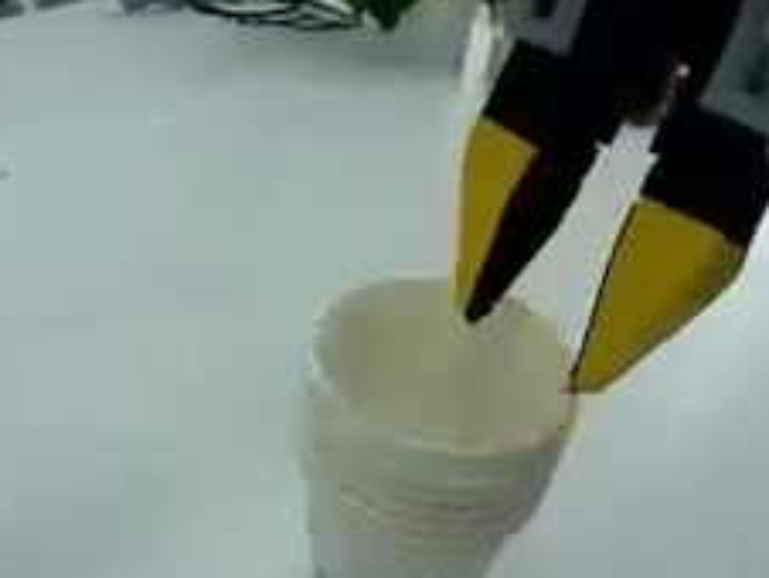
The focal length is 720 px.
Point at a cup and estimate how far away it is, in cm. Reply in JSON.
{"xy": [433, 413], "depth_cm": 23.0}
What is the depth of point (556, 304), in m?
0.427
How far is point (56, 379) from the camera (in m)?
0.344
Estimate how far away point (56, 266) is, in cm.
42.2
